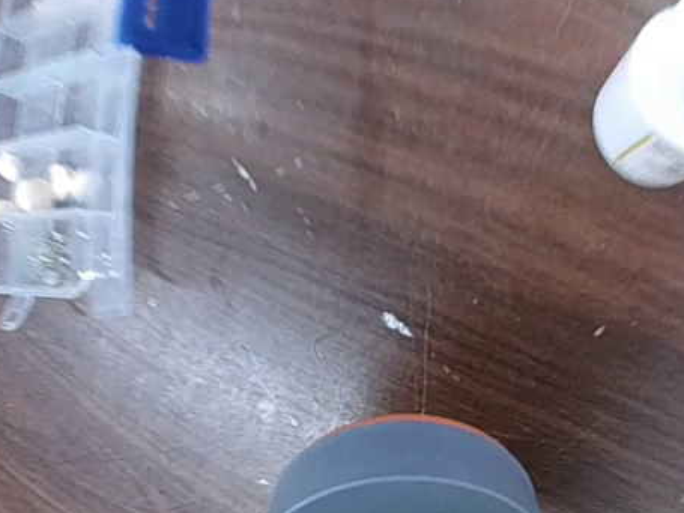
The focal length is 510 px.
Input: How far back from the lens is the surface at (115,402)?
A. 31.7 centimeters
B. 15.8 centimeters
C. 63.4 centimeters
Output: B
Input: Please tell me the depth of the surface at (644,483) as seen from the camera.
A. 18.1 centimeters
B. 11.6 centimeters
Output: B
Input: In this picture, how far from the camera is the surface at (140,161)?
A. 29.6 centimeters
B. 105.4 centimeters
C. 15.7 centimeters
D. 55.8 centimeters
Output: C
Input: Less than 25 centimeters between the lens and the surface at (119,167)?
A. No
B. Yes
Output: B
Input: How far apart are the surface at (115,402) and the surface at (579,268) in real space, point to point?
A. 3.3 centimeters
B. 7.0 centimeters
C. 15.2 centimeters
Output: C
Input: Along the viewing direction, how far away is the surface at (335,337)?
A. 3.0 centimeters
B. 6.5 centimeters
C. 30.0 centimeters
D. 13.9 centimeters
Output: D
